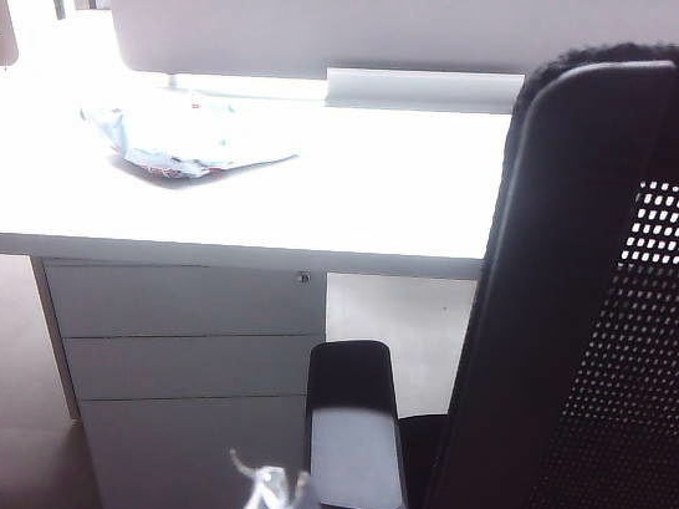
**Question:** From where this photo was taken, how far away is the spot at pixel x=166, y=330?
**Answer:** 87.3 cm

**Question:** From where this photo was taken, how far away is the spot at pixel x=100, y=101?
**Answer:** 77.7 cm

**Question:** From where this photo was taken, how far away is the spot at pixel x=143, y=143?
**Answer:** 69.9 cm

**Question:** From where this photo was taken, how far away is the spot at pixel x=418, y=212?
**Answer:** 62.2 cm

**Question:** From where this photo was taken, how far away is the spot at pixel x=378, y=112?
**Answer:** 101.0 cm

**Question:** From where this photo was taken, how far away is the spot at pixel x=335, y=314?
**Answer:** 175.8 cm

